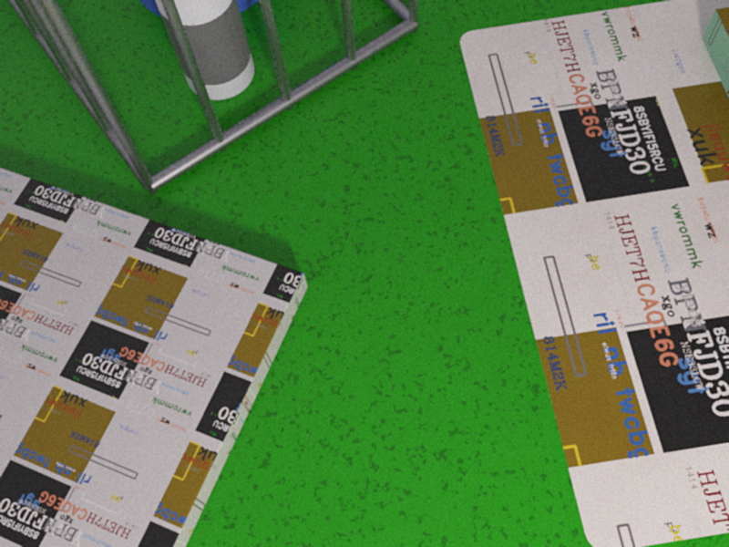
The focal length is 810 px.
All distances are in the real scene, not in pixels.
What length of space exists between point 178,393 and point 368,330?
11.0 cm

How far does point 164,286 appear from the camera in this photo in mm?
455

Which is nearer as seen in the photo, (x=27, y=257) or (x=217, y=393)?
(x=217, y=393)

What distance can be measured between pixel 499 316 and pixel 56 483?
0.821 feet

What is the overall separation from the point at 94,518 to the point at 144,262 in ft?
0.464

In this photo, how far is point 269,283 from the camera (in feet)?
1.483

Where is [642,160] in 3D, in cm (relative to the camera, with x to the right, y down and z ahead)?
(17.0, -6.9, 49.6)

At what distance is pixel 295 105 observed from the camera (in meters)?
0.529

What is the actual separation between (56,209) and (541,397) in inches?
11.80

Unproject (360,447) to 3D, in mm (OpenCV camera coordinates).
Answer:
(-2, 92, 430)

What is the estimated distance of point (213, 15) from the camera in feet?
1.543

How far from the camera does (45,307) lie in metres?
0.453

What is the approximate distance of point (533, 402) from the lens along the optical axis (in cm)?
43.5

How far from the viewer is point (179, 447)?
0.415m

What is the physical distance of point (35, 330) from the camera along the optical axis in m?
0.447

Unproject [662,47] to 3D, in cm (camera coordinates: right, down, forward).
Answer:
(19.6, -14.8, 53.2)

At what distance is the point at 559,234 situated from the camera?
0.477m

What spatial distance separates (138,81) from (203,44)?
0.081m

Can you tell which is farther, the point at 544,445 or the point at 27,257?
the point at 27,257

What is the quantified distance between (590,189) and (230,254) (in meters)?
0.218

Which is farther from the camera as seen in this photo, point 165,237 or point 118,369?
point 165,237
